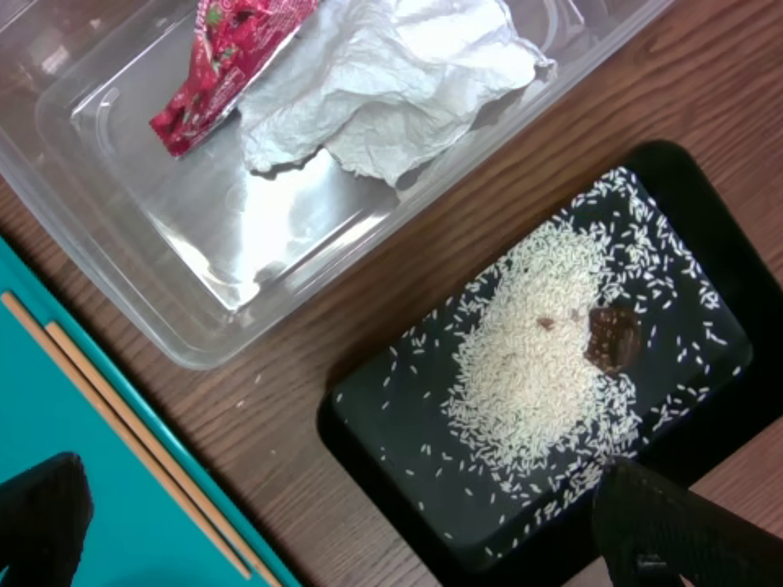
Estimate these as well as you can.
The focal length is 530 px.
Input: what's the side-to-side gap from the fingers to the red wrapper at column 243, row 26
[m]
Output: Left by 0.053 m.
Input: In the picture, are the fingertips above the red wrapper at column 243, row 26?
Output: No.
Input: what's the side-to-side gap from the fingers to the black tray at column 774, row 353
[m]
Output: Right by 0.285 m.
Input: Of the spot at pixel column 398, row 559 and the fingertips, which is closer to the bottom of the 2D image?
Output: The spot at pixel column 398, row 559.
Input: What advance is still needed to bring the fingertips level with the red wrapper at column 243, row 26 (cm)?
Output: 24.6 cm.
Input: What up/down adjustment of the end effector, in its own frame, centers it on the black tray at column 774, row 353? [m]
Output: Down by 0.109 m.
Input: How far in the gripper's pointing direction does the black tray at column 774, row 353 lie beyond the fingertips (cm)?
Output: 22.7 cm.
